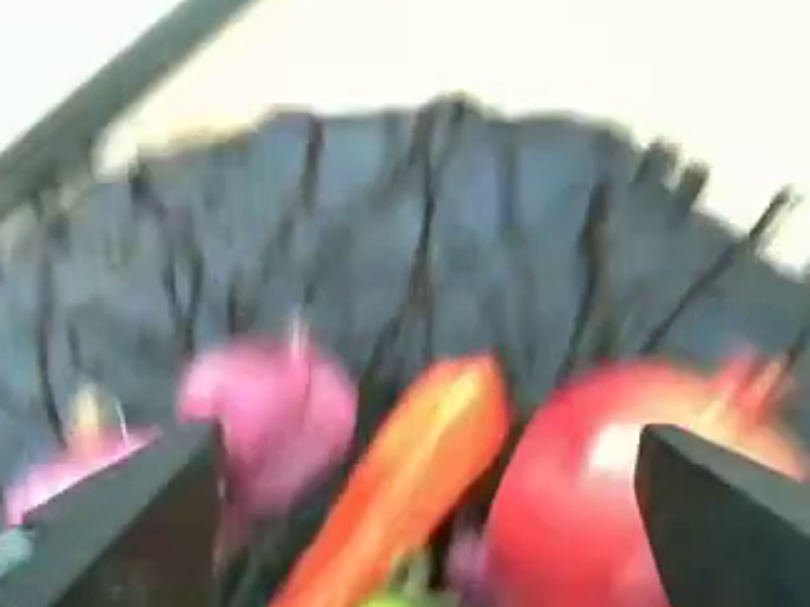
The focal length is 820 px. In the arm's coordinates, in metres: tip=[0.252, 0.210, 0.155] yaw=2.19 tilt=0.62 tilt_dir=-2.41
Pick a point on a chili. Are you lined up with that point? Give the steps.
Chili: at (372, 517)
Spot straight below the gripper: (447, 499)
Offset right in the image ≈ -0.019 m
Offset up in the image ≈ -0.005 m
Image right, in the arm's axes = (cos(yaw), sin(yaw)) = (cos(2.19), sin(2.19)) = (-0.580, 0.814)
Image up, in the arm's axes = (-sin(yaw), cos(yaw)) = (-0.814, -0.580)
Move = offset right × image right + offset up × image up = -0.019 × (-0.580, 0.814) + (-0.005) × (-0.814, -0.580) = (0.015, -0.013) m
Goal = tip + move = (0.252, 0.210) + (0.015, -0.013) = (0.267, 0.197) m
Distance to move = √(0.015² + (-0.013)²) = 0.01985 m
Lined up (within 0.02 m)? 0.01985 < 0.02, so yes
